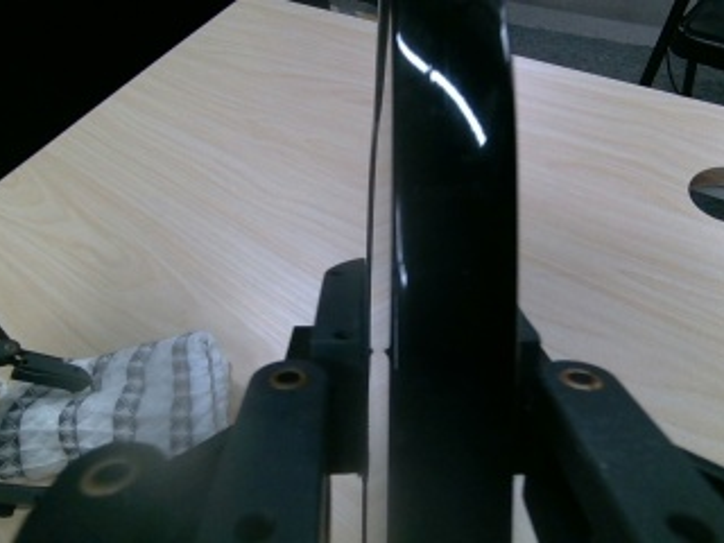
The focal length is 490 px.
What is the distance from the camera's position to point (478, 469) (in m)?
0.067

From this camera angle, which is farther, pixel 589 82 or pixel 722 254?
pixel 589 82

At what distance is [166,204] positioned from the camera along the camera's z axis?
40.8 cm

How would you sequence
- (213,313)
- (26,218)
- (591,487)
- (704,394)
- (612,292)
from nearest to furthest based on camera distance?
1. (591,487)
2. (704,394)
3. (612,292)
4. (213,313)
5. (26,218)

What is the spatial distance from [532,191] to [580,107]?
9.7 cm

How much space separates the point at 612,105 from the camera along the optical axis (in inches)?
15.11

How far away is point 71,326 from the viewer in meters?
0.355

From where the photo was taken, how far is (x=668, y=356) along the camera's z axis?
0.892ft

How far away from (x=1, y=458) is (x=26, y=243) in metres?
0.205

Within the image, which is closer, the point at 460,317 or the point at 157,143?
the point at 460,317

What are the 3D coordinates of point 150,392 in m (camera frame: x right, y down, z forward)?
(-0.121, 0.069, 0.280)

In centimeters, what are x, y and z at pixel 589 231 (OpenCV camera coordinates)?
(15.0, -2.6, 32.4)

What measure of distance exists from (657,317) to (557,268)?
6.2 cm

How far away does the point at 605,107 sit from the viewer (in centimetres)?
38.4

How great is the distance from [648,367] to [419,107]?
0.871 feet

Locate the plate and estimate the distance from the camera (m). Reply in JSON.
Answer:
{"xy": [449, 170], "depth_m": 0.065}

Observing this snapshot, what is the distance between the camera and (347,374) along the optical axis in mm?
80

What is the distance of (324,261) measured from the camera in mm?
348
